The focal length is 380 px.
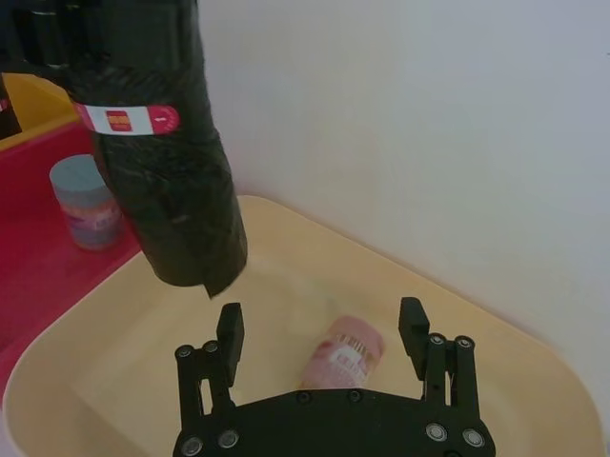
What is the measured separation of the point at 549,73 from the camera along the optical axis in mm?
203

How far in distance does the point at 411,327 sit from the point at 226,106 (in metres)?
0.266

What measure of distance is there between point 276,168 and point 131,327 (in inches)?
7.33

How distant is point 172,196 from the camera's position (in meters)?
0.137

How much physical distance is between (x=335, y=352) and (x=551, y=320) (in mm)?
175

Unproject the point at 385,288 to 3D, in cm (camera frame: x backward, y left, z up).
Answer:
(-33.9, -7.1, -5.5)

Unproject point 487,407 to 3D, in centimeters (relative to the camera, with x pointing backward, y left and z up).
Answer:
(-32.6, -15.9, -15.8)

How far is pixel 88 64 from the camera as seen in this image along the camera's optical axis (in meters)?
0.102

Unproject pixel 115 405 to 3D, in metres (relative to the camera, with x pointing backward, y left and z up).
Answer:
(-0.276, 0.142, -0.132)

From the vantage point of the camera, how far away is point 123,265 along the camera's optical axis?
0.266 m

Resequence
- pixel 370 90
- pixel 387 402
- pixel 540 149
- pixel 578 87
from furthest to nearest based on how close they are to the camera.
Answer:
pixel 370 90, pixel 540 149, pixel 578 87, pixel 387 402

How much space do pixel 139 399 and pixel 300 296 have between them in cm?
16.2

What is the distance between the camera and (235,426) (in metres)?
0.103

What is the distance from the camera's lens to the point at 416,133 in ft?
0.865

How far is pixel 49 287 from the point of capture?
322 millimetres

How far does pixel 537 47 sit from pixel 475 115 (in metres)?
0.048

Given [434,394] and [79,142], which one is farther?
[79,142]

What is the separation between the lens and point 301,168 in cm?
33.9

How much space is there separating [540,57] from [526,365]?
9.44 inches

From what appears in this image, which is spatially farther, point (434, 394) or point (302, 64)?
point (302, 64)

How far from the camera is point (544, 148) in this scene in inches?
8.81

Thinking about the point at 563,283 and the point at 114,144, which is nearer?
the point at 114,144

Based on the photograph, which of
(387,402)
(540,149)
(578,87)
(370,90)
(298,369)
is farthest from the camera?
(298,369)
